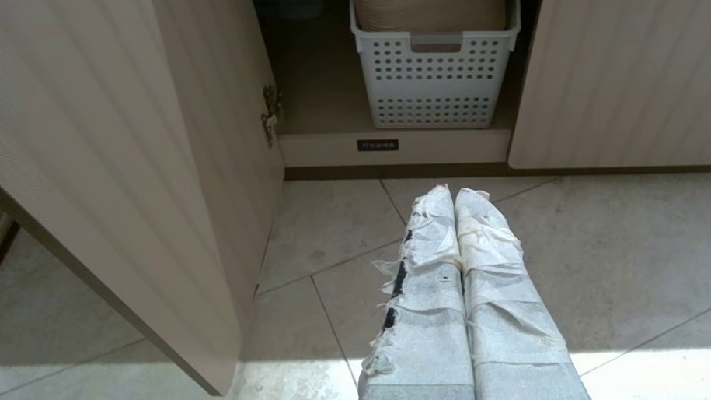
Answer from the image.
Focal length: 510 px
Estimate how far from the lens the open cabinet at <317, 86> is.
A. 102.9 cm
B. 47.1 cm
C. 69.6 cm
A. 102.9 cm
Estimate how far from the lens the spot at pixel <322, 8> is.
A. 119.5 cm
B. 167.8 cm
A. 119.5 cm
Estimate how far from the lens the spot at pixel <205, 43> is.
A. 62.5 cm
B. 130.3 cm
A. 62.5 cm
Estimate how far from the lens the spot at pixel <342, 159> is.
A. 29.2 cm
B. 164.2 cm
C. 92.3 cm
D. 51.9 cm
C. 92.3 cm
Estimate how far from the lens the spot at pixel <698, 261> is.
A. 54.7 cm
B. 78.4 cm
B. 78.4 cm
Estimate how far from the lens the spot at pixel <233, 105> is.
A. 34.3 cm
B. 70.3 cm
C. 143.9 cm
B. 70.3 cm
